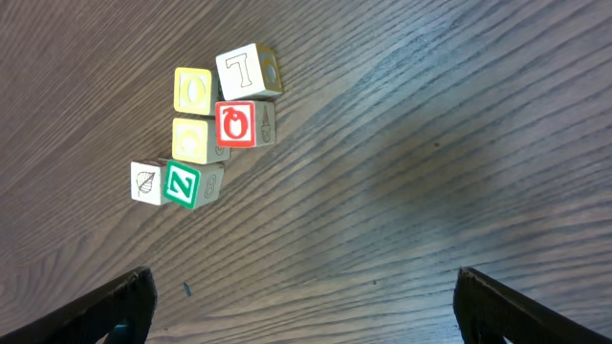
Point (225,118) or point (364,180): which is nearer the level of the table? Point (364,180)
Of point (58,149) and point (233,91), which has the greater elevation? Point (233,91)
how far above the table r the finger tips 123 millimetres
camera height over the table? 206 millimetres
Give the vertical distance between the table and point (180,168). 31 millimetres
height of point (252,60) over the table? 30 millimetres
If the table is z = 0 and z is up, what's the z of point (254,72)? 30 millimetres
